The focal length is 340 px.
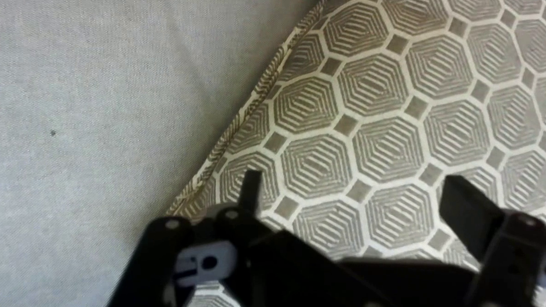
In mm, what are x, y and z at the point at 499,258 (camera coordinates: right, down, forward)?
(60, 28, 87)

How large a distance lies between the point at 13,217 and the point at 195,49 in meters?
0.195

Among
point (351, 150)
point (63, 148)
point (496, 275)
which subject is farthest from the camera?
point (63, 148)

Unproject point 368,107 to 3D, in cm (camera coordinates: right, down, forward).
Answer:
(6.4, -3.1, 22.2)

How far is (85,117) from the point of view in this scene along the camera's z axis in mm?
275

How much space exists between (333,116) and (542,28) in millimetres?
176

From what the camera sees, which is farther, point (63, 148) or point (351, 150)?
point (63, 148)

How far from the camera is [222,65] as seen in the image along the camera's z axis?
31.3 centimetres

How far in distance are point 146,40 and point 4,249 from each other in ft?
0.640

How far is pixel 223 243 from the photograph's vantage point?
0.110m

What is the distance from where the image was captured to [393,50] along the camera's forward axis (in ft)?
0.741

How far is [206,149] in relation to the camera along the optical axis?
30.8 cm

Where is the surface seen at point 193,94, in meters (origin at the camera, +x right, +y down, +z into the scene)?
(-0.071, -0.053, 0.304)

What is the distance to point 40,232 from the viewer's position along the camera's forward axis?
0.868ft

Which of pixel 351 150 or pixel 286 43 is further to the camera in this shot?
pixel 286 43

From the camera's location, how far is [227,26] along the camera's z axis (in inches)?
12.35

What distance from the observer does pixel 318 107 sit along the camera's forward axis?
0.229 m

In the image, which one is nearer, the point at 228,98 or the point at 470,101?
the point at 470,101

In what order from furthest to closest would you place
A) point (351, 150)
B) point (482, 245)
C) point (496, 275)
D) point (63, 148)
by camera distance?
1. point (63, 148)
2. point (351, 150)
3. point (482, 245)
4. point (496, 275)

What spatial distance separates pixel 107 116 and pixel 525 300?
290mm

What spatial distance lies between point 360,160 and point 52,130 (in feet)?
0.769

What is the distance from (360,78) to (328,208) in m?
0.090

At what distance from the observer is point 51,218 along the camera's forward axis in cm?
26.7
